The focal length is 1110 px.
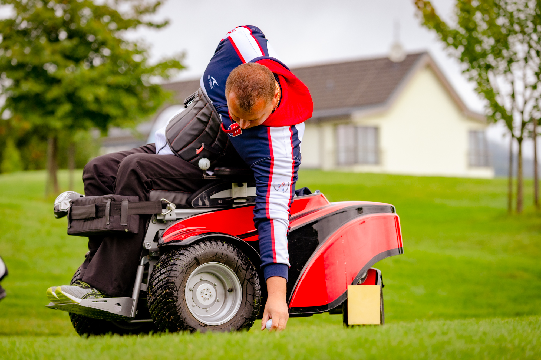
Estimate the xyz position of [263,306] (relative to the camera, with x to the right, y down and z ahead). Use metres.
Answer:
(-0.04, 0.78, 6.82)

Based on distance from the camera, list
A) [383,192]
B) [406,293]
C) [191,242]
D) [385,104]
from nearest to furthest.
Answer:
[191,242] < [406,293] < [383,192] < [385,104]

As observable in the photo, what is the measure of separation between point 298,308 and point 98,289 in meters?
1.23

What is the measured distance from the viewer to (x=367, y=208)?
734 cm

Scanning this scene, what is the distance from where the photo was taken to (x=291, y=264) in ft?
22.2

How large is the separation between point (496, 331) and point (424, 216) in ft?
79.6

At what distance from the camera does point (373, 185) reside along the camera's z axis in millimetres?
38375

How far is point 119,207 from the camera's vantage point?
6113mm

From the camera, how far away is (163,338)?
5340 mm

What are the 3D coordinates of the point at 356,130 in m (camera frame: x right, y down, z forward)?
(4.84, -2.80, 62.59)

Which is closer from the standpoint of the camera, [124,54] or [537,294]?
[537,294]

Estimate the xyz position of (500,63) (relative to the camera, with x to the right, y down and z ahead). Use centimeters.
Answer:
(609, -308, 2941)

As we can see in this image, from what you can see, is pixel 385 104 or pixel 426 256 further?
pixel 385 104

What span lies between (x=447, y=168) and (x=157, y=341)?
65.8 metres

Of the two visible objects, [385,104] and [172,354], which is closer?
[172,354]

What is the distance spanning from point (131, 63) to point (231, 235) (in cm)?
3190

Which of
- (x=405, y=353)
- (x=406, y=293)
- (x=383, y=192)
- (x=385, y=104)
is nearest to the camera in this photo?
(x=405, y=353)

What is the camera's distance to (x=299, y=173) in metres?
46.9

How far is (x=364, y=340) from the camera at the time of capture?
5.16 metres

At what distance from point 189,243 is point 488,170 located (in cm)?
6976

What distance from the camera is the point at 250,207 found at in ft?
22.6

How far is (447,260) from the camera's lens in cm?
2011

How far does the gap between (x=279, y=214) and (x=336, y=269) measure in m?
0.90
